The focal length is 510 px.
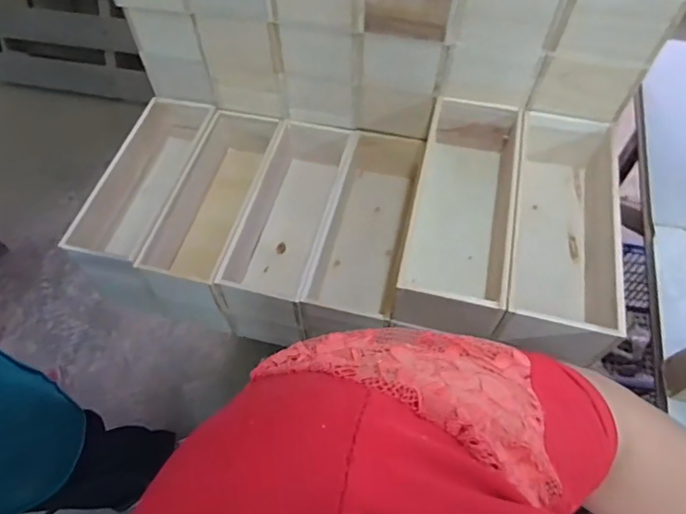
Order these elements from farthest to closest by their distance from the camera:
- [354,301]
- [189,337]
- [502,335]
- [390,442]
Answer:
[189,337]
[354,301]
[502,335]
[390,442]

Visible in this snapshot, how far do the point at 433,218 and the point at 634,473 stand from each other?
1.679ft

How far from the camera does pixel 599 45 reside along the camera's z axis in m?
0.67

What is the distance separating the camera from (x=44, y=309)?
1.36 meters

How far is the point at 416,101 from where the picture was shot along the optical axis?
2.609ft

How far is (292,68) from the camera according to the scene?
80.2 cm

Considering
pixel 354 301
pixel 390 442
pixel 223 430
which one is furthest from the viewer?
pixel 354 301

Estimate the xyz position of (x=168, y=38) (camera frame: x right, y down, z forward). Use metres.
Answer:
(-0.280, -0.349, 0.808)

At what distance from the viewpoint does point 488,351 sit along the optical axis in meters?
0.23

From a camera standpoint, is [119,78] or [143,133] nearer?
[143,133]

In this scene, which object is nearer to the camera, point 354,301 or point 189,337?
point 354,301

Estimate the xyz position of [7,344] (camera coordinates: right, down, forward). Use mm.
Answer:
(-889, 231, 1295)

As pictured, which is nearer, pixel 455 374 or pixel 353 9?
pixel 455 374

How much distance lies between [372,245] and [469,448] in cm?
69.8

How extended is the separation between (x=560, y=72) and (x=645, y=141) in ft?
0.61

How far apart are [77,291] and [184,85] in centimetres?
85.8

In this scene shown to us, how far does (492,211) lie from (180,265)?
1.607 ft

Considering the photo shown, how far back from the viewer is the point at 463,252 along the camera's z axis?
0.73 meters

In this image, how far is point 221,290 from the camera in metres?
0.73

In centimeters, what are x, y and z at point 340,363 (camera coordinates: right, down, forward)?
(-0.1, 3.4, 16.0)

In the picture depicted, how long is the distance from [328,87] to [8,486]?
2.800 ft

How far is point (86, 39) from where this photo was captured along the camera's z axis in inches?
78.67

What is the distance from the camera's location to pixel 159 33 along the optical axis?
2.625ft
